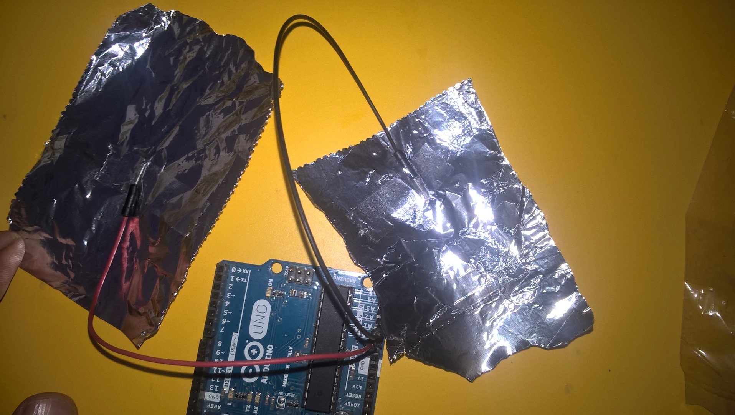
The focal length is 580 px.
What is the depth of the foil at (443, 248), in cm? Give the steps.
Edge pixels: (431, 98), (560, 347)
Real span ~ 8.5 cm
Span in pixels = sqrt((560 - 431)**2 + (347 - 98)**2) = 280 px
Depth = focal length * real span / span in pixels = 580 * 8.5 / 280 = 17.6 cm
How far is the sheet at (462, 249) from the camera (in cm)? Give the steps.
Edge pixels: (426, 101), (555, 347)
Real span ~ 8.4 cm
Span in pixels = sqrt((555 - 426)**2 + (347 - 101)**2) = 278 px
Depth = focal length * real span / span in pixels = 580 * 8.4 / 278 = 17.5 cm
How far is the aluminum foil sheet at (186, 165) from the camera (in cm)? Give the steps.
Edge pixels: (213, 30), (66, 297)
Real span ~ 9.3 cm
Span in pixels = sqrt((213 - 66)**2 + (297 - 30)**2) = 305 px
Depth = focal length * real span / span in pixels = 580 * 9.3 / 305 = 17.7 cm
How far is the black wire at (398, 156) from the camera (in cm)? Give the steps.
Edge pixels: (273, 53), (378, 337)
Real span ~ 8.4 cm
Span in pixels = sqrt((378 - 273)**2 + (337 - 53)**2) = 303 px
Depth = focal length * real span / span in pixels = 580 * 8.4 / 303 = 16.1 cm
